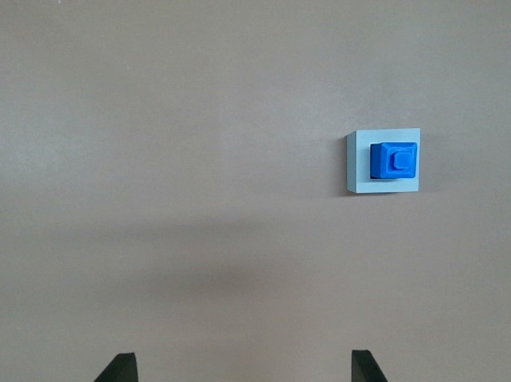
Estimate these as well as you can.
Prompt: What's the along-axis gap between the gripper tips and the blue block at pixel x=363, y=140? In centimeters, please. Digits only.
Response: 38.1

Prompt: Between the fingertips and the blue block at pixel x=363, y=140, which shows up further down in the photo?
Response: the fingertips

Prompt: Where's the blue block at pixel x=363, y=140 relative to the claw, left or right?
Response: right

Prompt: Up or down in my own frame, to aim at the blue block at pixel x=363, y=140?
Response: up

